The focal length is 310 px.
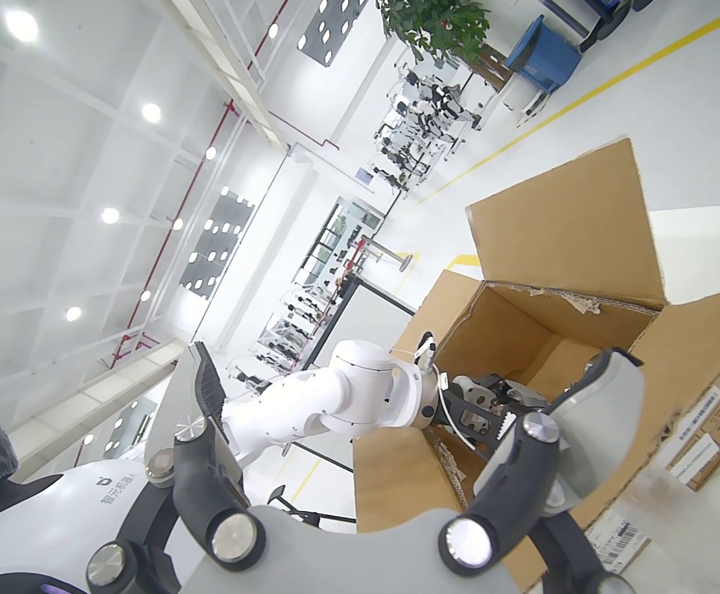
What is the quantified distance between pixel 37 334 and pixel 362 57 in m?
5.804

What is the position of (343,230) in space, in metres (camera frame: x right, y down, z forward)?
(-0.317, -1.043, 5.337)

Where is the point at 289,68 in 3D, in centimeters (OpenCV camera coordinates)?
(-113.1, -354.6, 486.2)

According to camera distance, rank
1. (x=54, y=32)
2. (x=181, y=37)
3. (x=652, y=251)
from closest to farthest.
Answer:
(x=652, y=251) < (x=54, y=32) < (x=181, y=37)

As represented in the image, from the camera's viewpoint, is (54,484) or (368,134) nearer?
(54,484)

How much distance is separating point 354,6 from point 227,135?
108.65 inches

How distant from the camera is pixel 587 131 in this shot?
2.040 metres

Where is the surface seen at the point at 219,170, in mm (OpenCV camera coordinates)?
(-2360, -2042, 5126)

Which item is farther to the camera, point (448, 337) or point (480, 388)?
point (448, 337)

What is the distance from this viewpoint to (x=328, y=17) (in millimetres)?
4641

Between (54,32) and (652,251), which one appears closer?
(652,251)

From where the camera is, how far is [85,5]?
96.98 inches

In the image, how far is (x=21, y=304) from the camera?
3.123m

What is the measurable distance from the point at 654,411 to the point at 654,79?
2408 millimetres

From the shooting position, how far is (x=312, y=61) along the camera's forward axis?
15.835ft

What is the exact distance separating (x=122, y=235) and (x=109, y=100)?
1720 mm

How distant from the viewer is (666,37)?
169.9 centimetres

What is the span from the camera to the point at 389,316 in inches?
45.12

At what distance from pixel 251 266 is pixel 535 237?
5568 mm

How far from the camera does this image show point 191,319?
5.633m

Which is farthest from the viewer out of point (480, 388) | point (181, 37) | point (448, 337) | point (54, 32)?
point (181, 37)

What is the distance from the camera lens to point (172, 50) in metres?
3.489

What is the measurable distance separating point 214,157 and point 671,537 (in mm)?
6048
